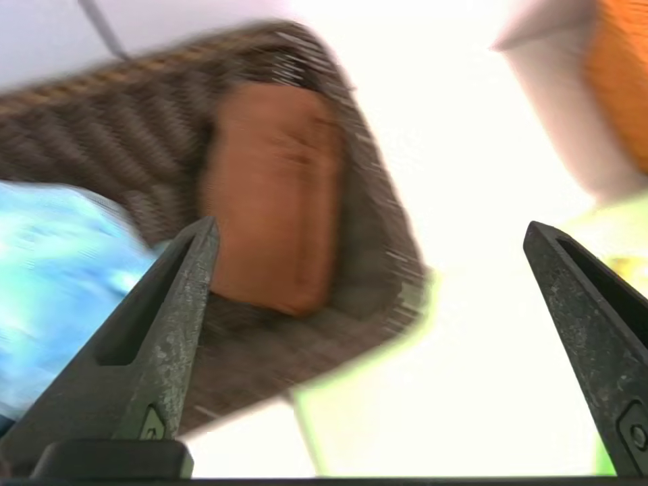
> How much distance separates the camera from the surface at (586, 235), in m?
0.343 m.
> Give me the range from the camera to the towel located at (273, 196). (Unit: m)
0.246 m.
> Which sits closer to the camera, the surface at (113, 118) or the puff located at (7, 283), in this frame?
The puff located at (7, 283).
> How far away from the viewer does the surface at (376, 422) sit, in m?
0.300 m.
